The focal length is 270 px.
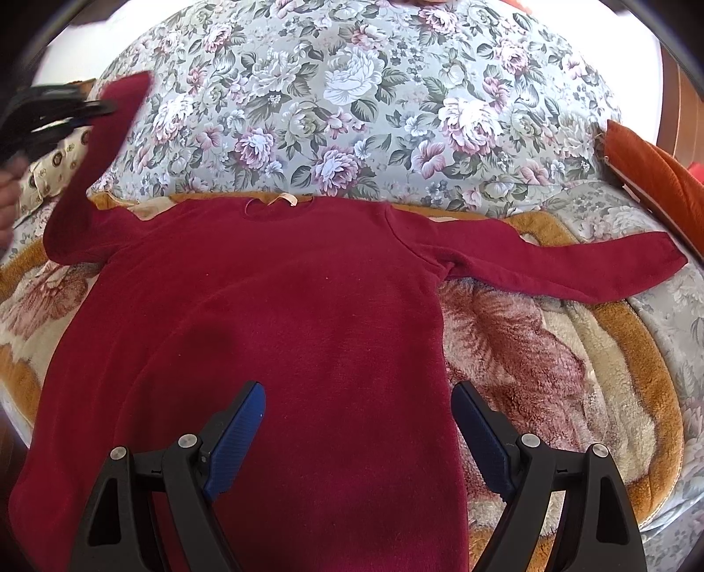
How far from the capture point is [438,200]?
422 millimetres

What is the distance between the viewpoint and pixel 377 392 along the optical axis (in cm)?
14.8

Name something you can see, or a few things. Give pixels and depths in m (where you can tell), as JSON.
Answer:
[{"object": "fleecy blanket", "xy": [550, 352]}, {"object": "floral quilt", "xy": [374, 110], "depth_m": 0.382}, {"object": "orange cushion", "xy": [660, 176]}]

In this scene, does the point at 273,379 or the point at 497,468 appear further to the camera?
the point at 273,379

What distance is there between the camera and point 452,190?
408 mm

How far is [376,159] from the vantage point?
0.416 m

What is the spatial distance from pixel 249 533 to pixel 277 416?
0.219 feet

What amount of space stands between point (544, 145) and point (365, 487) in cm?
55.4

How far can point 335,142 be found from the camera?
1.366ft

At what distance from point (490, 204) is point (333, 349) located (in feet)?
1.303

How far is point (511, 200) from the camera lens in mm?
383

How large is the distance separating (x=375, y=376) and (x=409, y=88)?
48.8cm

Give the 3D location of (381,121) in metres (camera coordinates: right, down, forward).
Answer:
(0.048, -0.330, 0.387)

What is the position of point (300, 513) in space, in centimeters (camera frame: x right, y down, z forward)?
(-2.5, 9.3, 9.8)

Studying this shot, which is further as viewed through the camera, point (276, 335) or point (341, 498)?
point (276, 335)

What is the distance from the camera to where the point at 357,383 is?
15.1 cm

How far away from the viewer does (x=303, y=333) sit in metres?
0.171

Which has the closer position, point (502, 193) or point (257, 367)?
point (257, 367)
